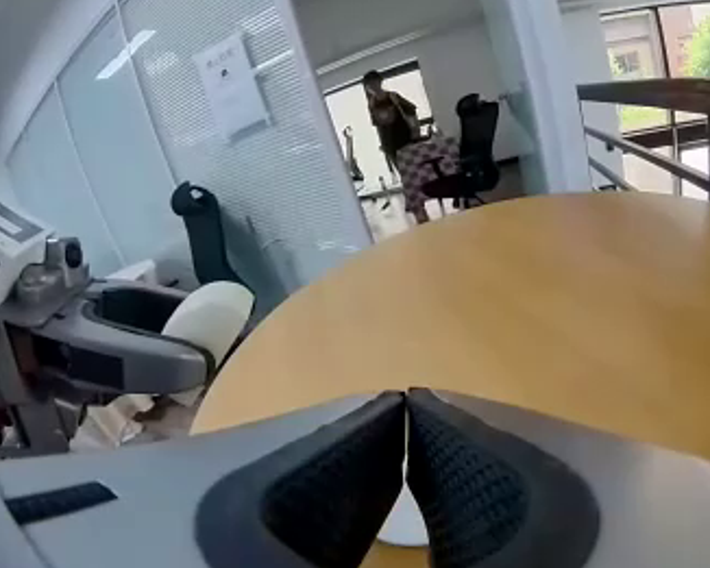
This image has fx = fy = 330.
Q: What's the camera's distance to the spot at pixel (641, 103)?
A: Around 25.4 in.
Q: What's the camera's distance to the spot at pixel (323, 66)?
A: Around 144.9 in.
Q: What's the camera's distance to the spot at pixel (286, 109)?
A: Around 55.3 in.
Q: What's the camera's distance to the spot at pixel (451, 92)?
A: Around 139.5 in.
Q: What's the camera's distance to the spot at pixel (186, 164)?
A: Around 70.2 in.
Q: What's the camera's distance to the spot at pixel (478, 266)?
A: Around 22.9 in.
